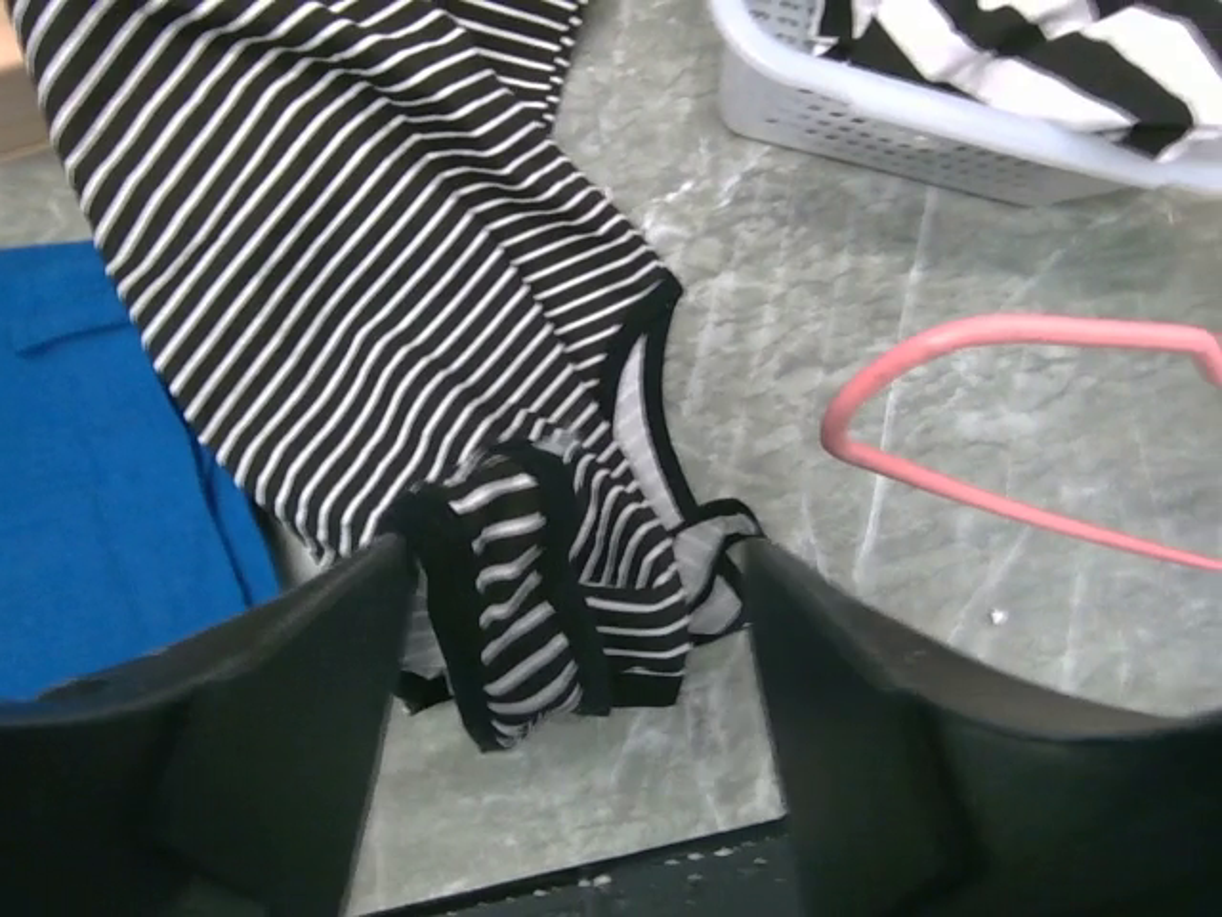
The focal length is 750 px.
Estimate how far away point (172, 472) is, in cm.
29.2
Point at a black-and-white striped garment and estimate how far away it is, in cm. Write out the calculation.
Position in the image: (379, 287)
Edges: (184, 408), (646, 244)
Size in pixels = √((646 - 184)² + (408 - 244)²) = 490 px
True size ≈ 21.1 cm
Depth = focal length · true size / size in pixels = 750 · 21.1 / 490 = 32.3 cm
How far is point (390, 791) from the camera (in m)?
0.322
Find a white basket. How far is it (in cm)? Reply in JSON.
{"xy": [778, 71], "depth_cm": 27.7}
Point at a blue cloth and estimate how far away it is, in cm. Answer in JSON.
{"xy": [134, 549], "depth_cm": 28.6}
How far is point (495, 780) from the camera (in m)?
0.330
